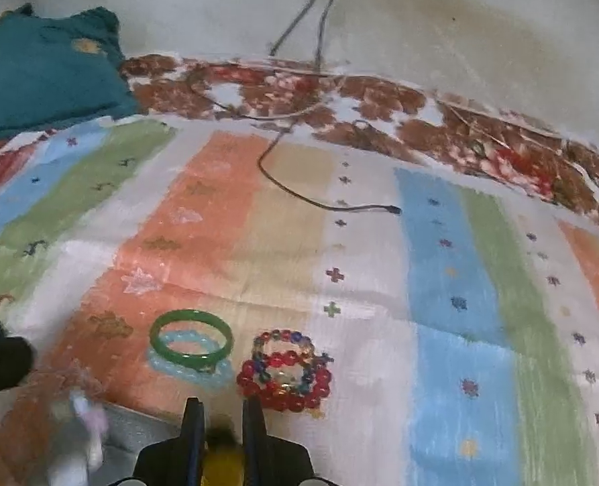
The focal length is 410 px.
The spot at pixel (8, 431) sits 224 millimetres from the camera.
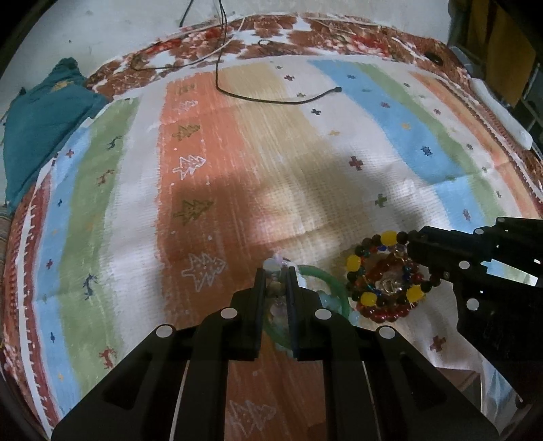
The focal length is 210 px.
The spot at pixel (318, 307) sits 85 millimetres from the camera.
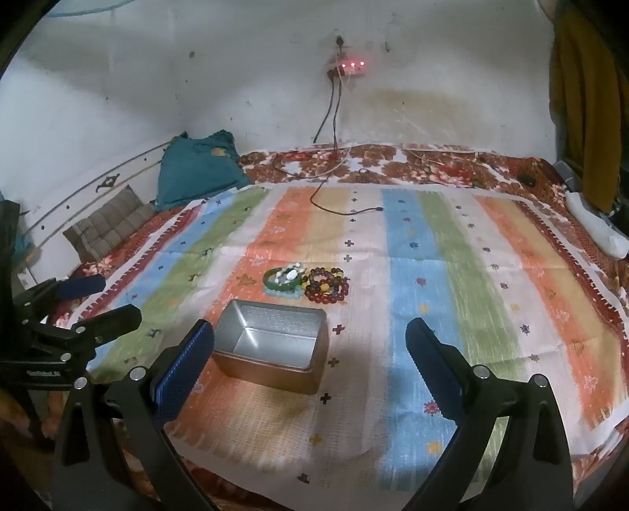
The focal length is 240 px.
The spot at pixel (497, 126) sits 771 millimetres from the camera.
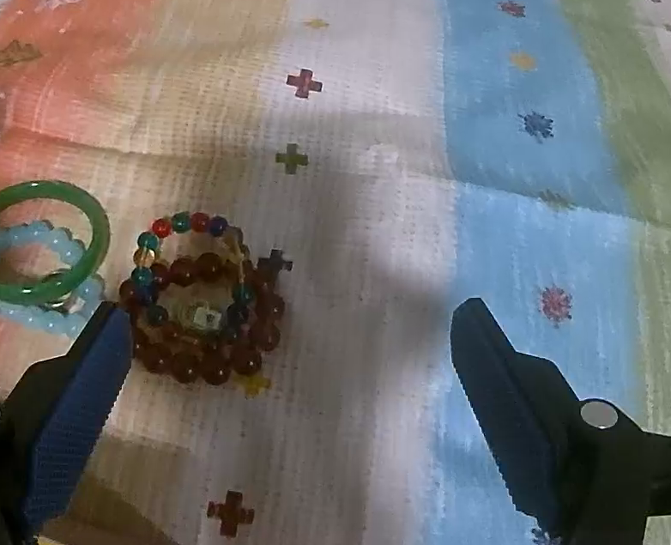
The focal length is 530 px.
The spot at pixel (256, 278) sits 239 millimetres from the camera.
